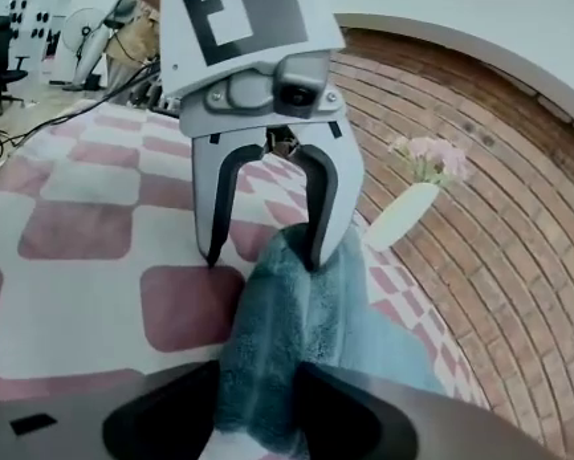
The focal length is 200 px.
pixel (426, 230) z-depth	22 inches
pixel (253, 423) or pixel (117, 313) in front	Pixel (253, 423)
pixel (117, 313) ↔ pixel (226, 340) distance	3 inches
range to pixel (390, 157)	26 inches
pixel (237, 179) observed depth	13 inches
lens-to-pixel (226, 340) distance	4 inches
